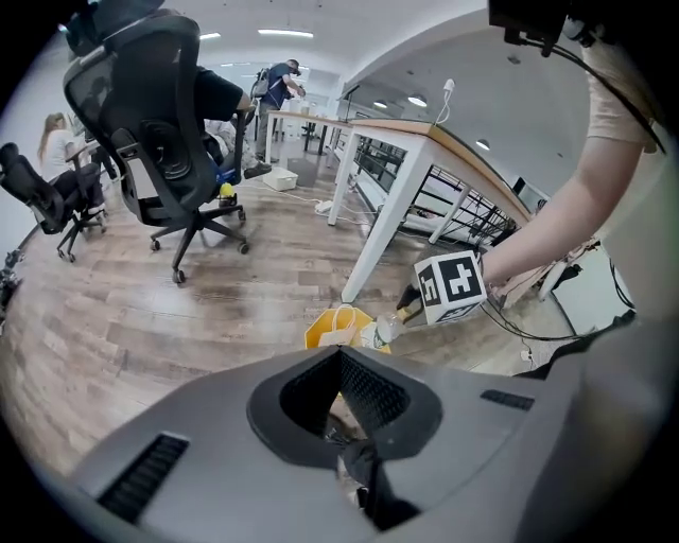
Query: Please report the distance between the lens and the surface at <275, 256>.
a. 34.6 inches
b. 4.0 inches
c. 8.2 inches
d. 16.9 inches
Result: a.
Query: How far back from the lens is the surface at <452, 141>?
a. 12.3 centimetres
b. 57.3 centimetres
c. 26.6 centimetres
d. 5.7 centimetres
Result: c.
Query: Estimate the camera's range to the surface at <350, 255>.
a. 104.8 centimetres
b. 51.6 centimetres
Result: a.
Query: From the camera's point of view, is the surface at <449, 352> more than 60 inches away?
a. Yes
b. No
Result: b.
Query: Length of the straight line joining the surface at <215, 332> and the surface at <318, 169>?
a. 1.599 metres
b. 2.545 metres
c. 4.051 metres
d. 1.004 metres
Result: b.
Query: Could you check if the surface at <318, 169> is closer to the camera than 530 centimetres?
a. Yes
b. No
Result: a.
